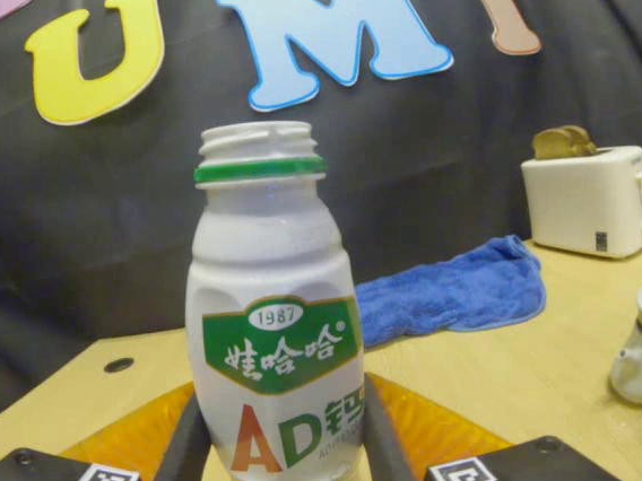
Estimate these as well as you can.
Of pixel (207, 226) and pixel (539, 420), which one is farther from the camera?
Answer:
I'd go with pixel (539, 420).
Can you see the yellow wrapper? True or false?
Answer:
false
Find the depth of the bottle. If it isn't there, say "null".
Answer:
About 9.0 centimetres.
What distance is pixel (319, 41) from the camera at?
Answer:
Depth: 56.0 centimetres.
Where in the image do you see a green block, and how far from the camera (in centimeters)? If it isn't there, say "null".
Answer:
null
